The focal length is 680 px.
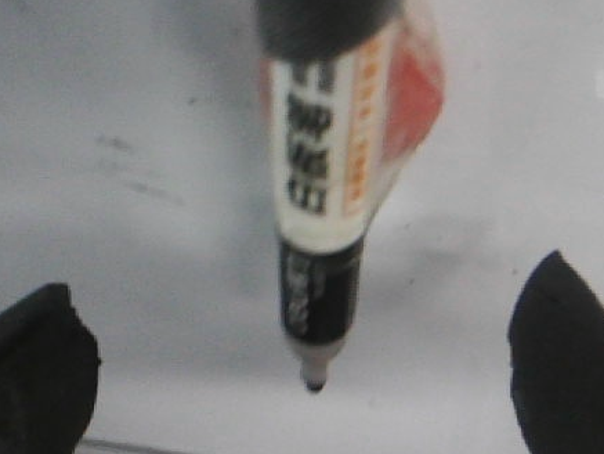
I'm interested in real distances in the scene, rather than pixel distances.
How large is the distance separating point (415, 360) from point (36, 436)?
0.402ft

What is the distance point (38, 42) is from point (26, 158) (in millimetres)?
33

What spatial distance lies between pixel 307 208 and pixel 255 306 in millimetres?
85

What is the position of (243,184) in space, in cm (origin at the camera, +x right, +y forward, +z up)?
(-1.2, 14.1, 0.9)

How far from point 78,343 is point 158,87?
47mm

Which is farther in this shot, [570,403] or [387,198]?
[387,198]

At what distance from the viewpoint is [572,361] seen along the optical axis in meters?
0.101

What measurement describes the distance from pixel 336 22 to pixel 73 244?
0.110 metres

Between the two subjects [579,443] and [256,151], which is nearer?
[579,443]

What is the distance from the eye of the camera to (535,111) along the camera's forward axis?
0.117m

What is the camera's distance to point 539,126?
0.119 meters

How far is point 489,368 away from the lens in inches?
7.65

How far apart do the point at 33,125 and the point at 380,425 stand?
154 millimetres

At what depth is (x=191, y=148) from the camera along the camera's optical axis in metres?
0.135

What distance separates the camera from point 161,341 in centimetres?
20.5

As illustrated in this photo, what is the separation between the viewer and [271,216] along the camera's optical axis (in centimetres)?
14.9

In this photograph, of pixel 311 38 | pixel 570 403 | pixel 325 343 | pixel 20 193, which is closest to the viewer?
pixel 311 38

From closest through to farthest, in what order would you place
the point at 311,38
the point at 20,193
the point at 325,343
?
the point at 311,38 < the point at 325,343 < the point at 20,193

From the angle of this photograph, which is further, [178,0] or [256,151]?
[256,151]

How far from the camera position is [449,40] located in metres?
0.107

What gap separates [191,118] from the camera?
0.421ft

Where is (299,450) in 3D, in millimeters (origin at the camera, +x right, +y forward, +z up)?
(-1, 258, -82)

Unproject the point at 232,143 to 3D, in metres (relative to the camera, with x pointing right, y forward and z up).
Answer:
(-0.014, 0.132, 0.016)
